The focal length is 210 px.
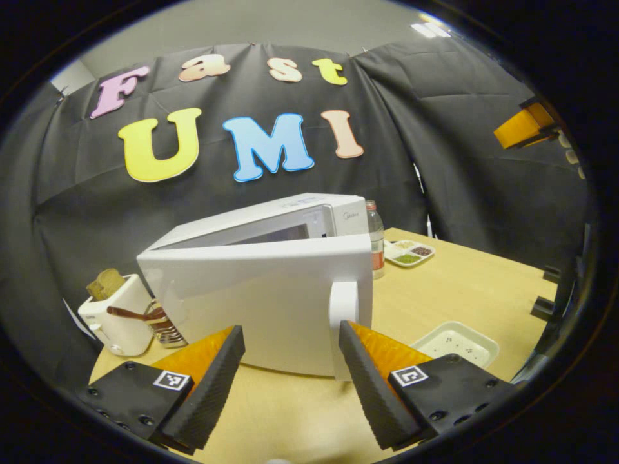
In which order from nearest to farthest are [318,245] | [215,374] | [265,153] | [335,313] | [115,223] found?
[215,374] → [335,313] → [318,245] → [115,223] → [265,153]

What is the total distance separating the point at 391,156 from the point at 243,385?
51.49 inches

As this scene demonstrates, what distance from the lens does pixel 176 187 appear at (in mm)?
631

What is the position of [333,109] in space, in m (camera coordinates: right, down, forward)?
(0.155, -0.774, 0.954)

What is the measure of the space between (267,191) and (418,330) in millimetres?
767

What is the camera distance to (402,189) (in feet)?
3.649

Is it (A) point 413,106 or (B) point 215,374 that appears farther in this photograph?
(A) point 413,106

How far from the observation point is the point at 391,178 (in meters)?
1.087

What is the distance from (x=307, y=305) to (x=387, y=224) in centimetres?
101.4

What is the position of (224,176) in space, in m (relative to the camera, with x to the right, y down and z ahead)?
(-0.327, -0.248, 0.731)

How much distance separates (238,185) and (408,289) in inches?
28.51

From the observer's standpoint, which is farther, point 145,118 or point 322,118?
point 322,118

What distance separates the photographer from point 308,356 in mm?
240

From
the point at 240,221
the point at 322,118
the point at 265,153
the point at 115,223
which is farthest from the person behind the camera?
the point at 322,118

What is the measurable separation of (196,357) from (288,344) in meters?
0.180

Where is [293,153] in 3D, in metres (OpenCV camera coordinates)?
(-0.067, -0.401, 0.865)

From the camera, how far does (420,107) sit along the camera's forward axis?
0.859 m

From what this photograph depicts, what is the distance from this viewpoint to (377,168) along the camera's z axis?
3.487 feet

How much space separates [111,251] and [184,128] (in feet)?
2.043

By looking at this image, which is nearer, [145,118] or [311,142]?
[145,118]

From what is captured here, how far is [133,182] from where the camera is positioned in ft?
1.738

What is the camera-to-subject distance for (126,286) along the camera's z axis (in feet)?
1.165

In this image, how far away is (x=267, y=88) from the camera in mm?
781
